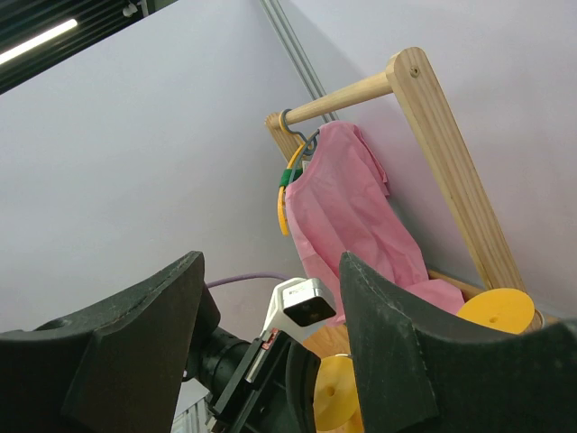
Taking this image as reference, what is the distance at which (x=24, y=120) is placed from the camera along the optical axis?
78.5 cm

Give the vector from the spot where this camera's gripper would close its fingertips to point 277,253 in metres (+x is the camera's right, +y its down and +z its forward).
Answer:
(-0.019, 0.093, 0.871)

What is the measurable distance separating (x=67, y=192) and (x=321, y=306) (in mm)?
766

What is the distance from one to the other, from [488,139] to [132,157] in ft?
2.534

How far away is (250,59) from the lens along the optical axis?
0.918 meters

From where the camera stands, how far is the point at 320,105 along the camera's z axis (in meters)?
0.589

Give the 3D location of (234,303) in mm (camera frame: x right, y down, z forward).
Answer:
(-147, 257, 1007)

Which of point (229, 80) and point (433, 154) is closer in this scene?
point (433, 154)

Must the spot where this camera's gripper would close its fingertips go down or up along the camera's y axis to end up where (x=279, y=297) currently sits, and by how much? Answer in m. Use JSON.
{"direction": "down", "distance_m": 0.059}

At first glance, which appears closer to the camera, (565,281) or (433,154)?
(433,154)

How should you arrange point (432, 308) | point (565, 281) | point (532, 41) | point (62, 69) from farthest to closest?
point (62, 69)
point (565, 281)
point (532, 41)
point (432, 308)

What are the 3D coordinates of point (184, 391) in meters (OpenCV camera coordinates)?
(-0.293, 0.511, 1.006)

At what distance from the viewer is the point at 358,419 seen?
0.320 m

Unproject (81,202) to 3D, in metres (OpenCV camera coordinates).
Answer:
(-0.496, -0.028, 0.844)

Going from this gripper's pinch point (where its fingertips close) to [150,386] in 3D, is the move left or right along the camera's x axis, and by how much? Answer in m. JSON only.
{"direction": "left", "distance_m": 0.029}

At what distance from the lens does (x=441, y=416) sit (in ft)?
0.197

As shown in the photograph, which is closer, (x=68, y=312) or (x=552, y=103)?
(x=552, y=103)

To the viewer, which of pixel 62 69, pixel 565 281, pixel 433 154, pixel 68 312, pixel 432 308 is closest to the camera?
pixel 432 308

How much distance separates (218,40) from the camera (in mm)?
886

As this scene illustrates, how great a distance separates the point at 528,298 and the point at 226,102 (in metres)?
0.793

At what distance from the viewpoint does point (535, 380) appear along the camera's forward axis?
1.52 inches

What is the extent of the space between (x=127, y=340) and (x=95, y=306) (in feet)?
0.058

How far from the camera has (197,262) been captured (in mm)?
140

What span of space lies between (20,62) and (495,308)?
3759mm

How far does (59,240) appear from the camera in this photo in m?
0.842

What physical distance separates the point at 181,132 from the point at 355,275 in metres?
0.857

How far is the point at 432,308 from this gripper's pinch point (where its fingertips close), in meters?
0.075
